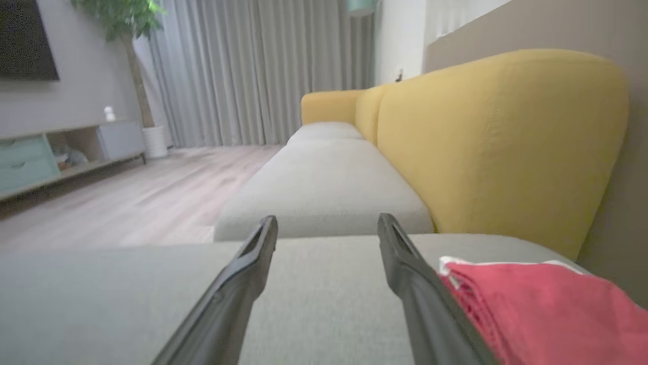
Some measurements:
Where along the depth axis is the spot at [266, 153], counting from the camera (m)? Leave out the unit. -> 2.99
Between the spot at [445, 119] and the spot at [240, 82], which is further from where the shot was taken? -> spot at [240, 82]
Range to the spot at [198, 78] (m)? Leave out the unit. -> 3.32
